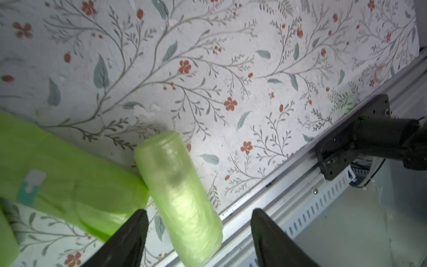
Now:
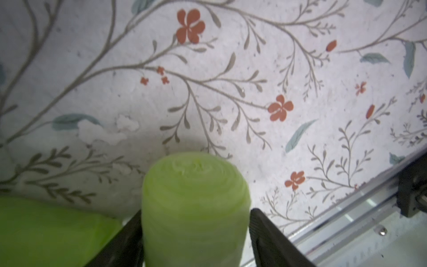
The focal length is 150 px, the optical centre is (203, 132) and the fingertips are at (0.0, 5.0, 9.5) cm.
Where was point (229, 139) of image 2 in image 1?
[205, 119]
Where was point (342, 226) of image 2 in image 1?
[287, 186]
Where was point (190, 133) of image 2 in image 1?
[185, 114]
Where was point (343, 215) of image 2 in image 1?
[285, 176]
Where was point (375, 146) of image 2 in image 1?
[291, 128]
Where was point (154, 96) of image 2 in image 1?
[169, 95]
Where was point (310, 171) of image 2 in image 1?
[254, 142]
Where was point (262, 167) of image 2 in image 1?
[225, 136]
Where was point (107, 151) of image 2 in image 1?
[145, 121]
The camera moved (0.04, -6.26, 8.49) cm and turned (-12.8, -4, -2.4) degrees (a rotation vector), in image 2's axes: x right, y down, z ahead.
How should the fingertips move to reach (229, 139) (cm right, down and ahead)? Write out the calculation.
Same point in image 1: (205, 119)
Lens distortion: small
Corrected for the turn = (205, 119) rotated by (12.8, 4, 2.4) degrees = (217, 84)
Shift in y = 84 - 139 = -55 px
Pixels from centre = 84 - 132 = -48 px
Depth = (focal length * move down - pixels from centre * move ahead) / shift = (150 * (-6.26) - (-48) * 8.49) / (-55) = (-939 - (-407.52)) / (-55) = -531.48 / (-55) = 9.7 cm
Right of the camera = (x - centre x) * depth / focal length = (229 - 203) * 9.7 / 150 = 1.7 cm
Down from the camera = (y - centre y) * depth / focal length = (139 - 132) * 9.7 / 150 = 0.5 cm
From the fingertips = (right, down, depth) - fingertips = (1.7, 0.5, 9.7) - (0.0, 5.0, 9.5) = (1.7, -4.5, 0.2) cm
Between the fingers? no
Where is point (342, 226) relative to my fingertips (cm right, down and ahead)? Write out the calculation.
Same point in image 1: (287, 186)
Lens distortion: small
Corrected for the turn = (287, 186) rotated by (12.8, 4, 2.4) degrees = (294, 155)
Shift in y = 155 - 226 = -71 px
Pixels from centre = 155 - 132 = 23 px
Depth = (focal length * move down - pixels from centre * move ahead) / shift = (150 * (-6.26) - 23 * 8.49) / (-71) = (-939 - 195.27) / (-71) = -1134.27 / (-71) = 16.0 cm
Right of the camera: about 15.0 cm
Down from the camera: about 9.5 cm
From the fingertips = (right, down, depth) - fingertips = (15.0, 9.5, 16.0) - (0.0, 5.0, 9.5) = (15.0, 4.5, 6.5) cm
Between the fingers? no
